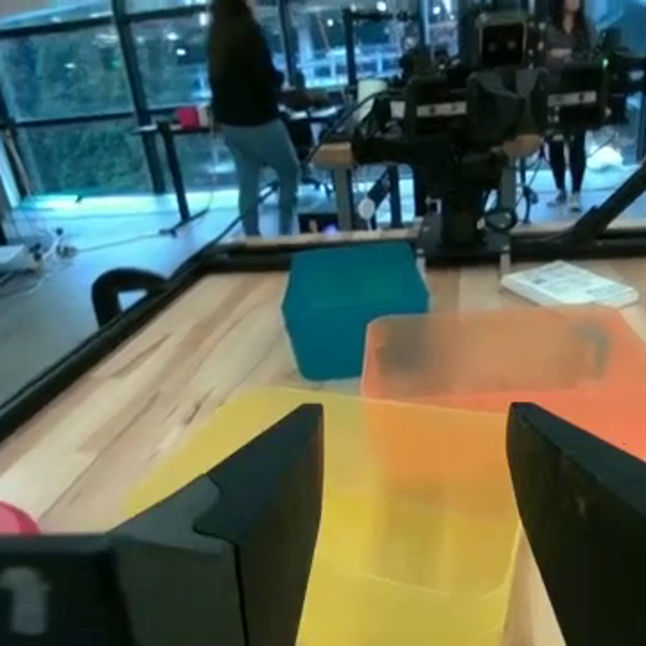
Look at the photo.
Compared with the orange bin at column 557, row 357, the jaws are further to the left in the image.
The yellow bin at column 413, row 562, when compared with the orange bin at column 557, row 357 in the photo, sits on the left.
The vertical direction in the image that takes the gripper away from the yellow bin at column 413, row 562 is up.
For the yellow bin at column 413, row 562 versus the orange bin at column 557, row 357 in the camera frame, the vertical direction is down.
